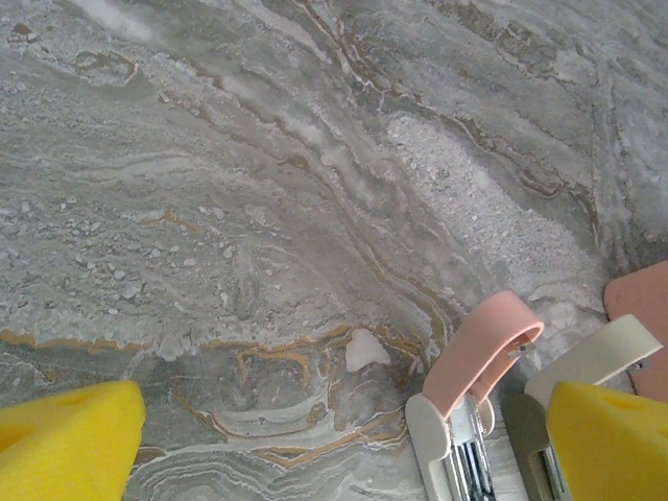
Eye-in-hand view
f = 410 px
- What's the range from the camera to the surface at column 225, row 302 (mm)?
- Approx. 161 millimeters
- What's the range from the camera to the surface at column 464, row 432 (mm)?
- Approx. 166 millimeters
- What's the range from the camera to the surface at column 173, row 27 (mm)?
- Approx. 183 millimeters
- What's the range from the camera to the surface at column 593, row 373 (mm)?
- Approx. 159 millimeters
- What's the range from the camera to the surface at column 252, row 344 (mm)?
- Approx. 160 millimeters
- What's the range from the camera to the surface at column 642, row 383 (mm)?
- Approx. 243 millimeters
